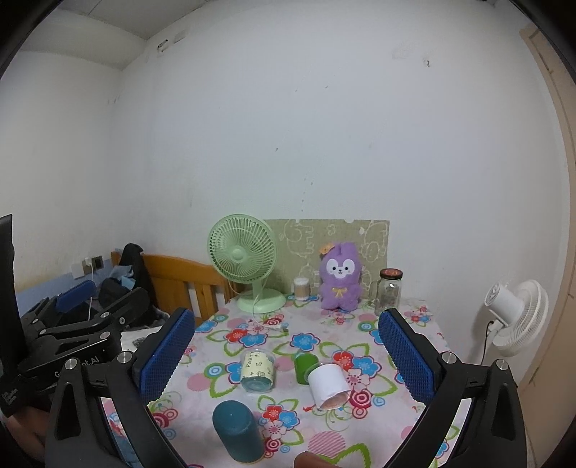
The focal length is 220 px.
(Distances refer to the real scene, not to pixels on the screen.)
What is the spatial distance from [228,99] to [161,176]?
481 millimetres

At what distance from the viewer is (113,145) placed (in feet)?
3.23

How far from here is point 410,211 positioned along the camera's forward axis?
658 millimetres

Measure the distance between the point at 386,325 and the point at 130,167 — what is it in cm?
135.8

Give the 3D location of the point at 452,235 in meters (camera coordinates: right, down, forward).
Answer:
(0.586, -0.039, 0.624)

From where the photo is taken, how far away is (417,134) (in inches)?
23.21

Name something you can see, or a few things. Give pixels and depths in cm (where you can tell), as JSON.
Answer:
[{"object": "white cup", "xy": [328, 385], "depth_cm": 31.8}, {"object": "green fan", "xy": [244, 263], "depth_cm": 63.0}, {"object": "green cup", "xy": [305, 366], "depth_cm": 38.5}, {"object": "white fan", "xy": [514, 316]}, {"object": "purple plush", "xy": [340, 277], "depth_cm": 67.8}, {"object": "small container", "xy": [302, 288], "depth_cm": 77.8}]

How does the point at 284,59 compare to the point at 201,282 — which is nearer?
the point at 284,59

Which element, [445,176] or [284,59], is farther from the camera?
[284,59]

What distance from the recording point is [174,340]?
0.08 metres

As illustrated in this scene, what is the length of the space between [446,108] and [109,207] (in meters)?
1.82

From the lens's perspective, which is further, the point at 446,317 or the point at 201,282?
the point at 201,282

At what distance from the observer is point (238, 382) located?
0.40 m

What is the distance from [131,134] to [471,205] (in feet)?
5.46

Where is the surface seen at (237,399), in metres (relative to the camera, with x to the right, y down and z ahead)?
(-0.095, 0.295, 0.347)

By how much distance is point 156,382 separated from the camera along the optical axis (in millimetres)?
62

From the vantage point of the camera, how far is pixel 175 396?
33.3 cm

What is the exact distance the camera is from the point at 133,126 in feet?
2.98
